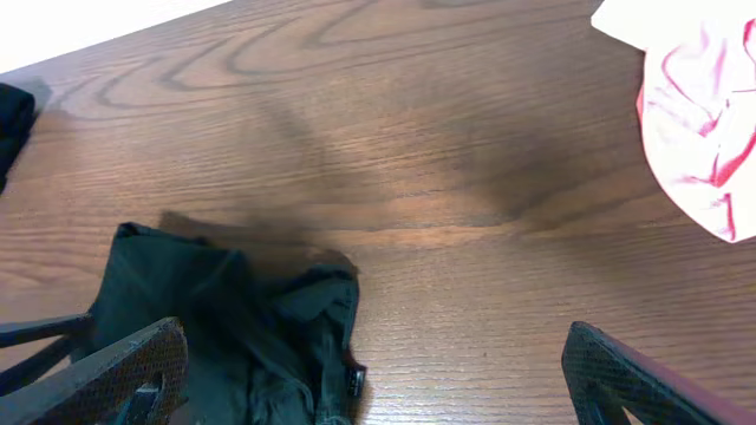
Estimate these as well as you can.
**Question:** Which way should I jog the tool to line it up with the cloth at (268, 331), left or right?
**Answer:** left

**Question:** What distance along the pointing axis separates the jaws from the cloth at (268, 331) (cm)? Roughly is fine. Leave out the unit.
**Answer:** 16

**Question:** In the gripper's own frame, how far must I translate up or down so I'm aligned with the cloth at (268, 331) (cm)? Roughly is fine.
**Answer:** down: 13

